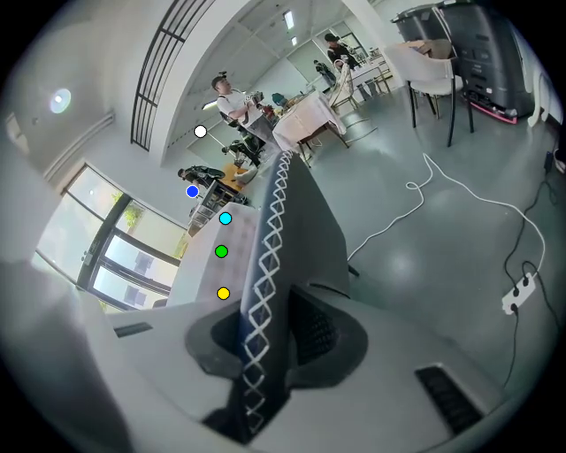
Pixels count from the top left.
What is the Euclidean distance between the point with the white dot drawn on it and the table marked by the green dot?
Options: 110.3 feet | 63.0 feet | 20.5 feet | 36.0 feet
20.5 feet
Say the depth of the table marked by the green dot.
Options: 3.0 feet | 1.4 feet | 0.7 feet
1.4 feet
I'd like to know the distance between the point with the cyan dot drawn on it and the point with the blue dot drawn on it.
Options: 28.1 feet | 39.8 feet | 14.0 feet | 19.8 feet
14.0 feet
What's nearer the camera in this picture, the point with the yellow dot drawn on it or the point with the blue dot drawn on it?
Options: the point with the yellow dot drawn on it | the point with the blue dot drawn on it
the point with the yellow dot drawn on it
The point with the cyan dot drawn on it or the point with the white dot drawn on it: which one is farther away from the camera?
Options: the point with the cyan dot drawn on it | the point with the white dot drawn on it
the point with the white dot drawn on it
